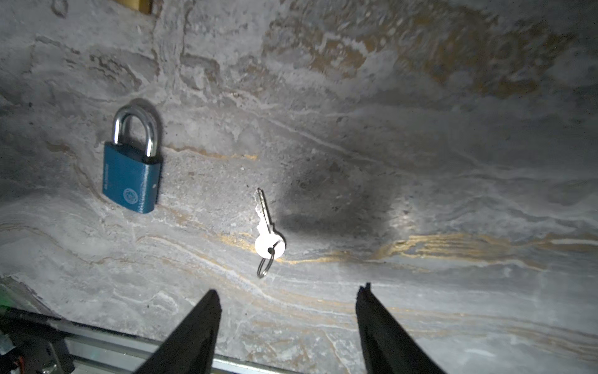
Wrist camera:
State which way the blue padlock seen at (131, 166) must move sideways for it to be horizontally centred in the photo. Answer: right
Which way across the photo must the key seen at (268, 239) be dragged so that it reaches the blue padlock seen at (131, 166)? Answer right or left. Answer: left
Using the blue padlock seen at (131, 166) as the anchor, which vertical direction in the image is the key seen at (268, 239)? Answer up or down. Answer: down
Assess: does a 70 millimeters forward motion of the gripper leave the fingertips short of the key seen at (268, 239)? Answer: no
